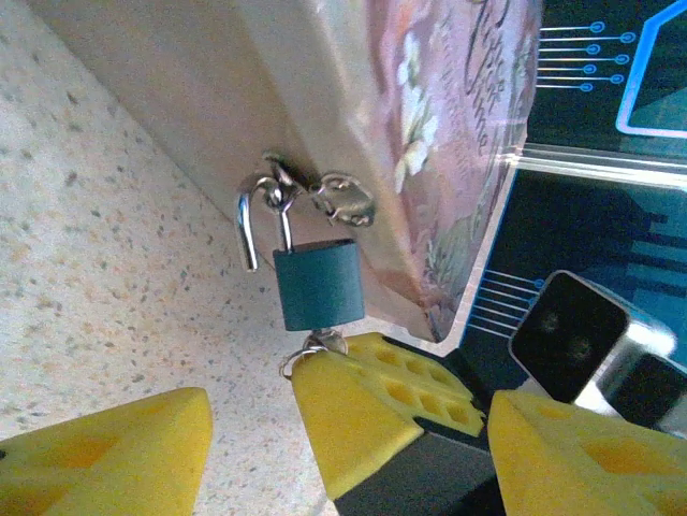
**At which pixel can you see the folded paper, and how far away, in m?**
not in the image

**For the tool to point directly at the padlock at (x=315, y=283), does it move up or down in the camera picture?**
up

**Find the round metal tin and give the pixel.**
not in this picture

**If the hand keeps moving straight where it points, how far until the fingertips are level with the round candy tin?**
no round candy tin visible

